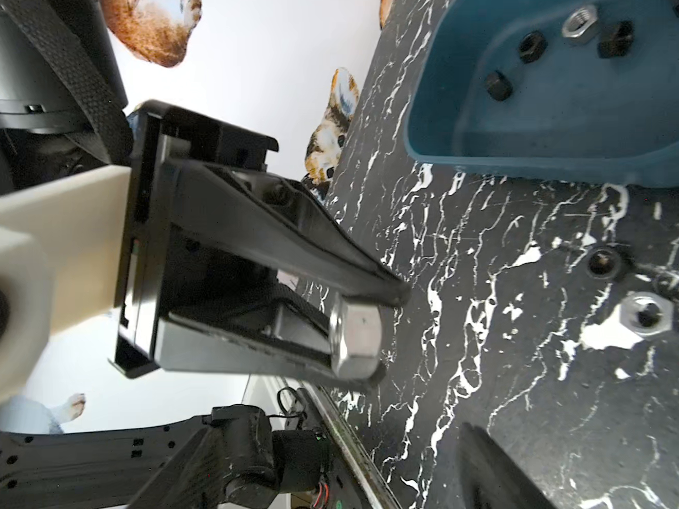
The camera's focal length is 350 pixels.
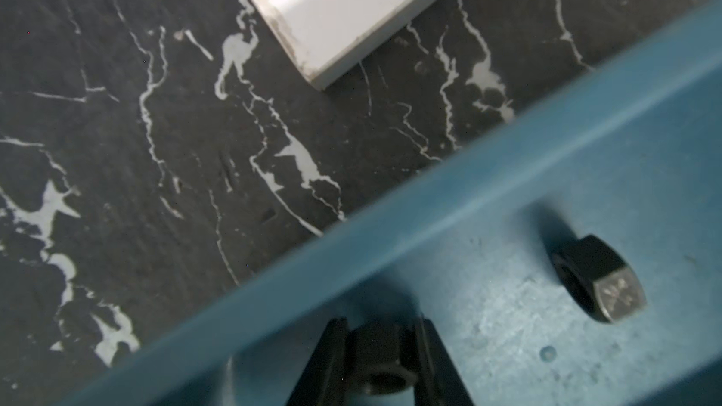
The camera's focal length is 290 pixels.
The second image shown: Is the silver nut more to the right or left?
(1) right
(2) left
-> 1
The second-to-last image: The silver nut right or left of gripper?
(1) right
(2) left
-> 1
